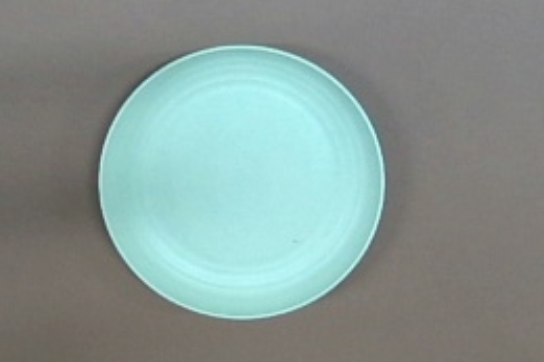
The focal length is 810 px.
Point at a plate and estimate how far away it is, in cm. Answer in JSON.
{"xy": [241, 164], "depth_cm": 65.4}
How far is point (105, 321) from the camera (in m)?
0.694
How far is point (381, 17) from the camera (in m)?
0.634
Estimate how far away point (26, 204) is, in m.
0.673
